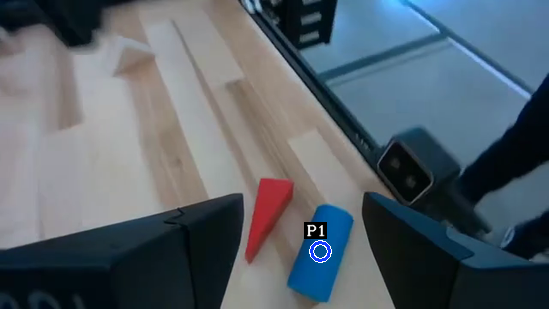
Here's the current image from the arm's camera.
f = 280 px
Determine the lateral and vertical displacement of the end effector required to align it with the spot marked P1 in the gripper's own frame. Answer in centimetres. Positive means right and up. (1.9, -6.8)
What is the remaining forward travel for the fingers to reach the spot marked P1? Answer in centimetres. 5.7
